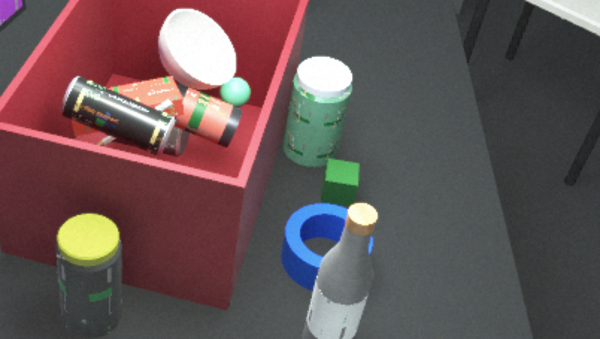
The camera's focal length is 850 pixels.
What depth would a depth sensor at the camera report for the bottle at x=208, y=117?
approx. 113.7 cm
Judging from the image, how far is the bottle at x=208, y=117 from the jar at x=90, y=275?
approx. 31.1 cm
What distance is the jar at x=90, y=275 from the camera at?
approx. 91.0 cm
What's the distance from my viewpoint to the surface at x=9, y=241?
approx. 104.7 cm
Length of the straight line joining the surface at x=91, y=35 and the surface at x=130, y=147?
approx. 17.0 cm
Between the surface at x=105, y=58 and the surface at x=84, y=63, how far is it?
approx. 9.8 cm
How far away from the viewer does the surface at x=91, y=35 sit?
approx. 119.4 cm
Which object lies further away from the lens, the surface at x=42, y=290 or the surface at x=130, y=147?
the surface at x=130, y=147
